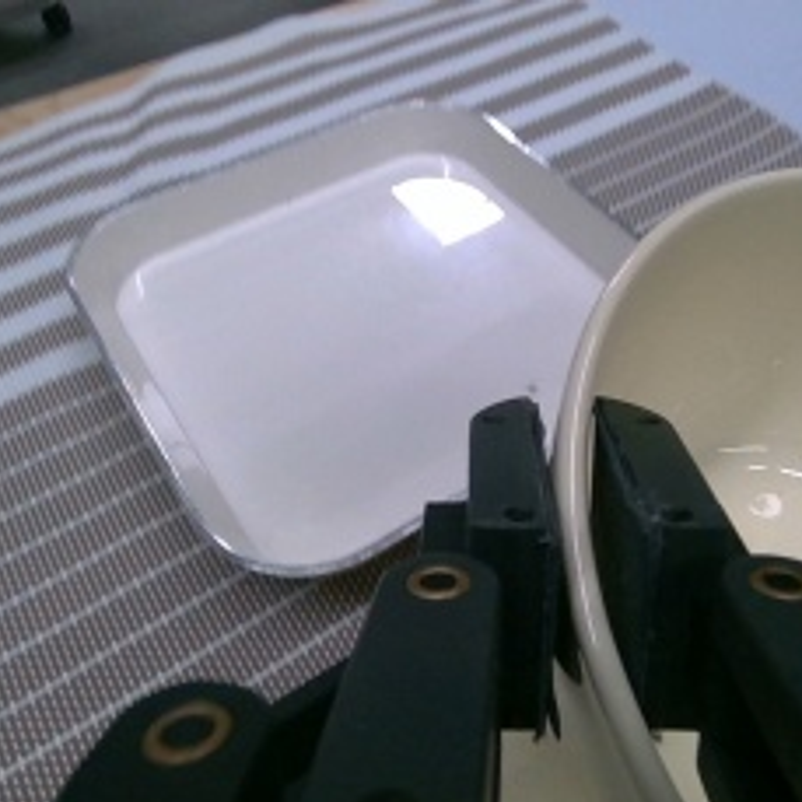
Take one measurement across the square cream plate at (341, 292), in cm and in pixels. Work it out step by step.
Actual size: about 15.0 cm
Edge pixels: (153, 435), (581, 197)
Apparent size = sqrt((581 - 153)^2 + (435 - 197)^2) = 490 px
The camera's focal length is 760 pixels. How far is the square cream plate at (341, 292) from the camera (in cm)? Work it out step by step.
Depth = focal length * actual size / apparent size = 760 * 15.0 / 490 = 23.3 cm
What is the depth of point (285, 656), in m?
0.174
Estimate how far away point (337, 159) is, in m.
0.272
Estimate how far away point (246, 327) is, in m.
0.233
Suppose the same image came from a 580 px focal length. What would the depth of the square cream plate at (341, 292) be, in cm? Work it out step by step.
Depth = focal length * actual size / apparent size = 580 * 15.0 / 490 = 17.8 cm
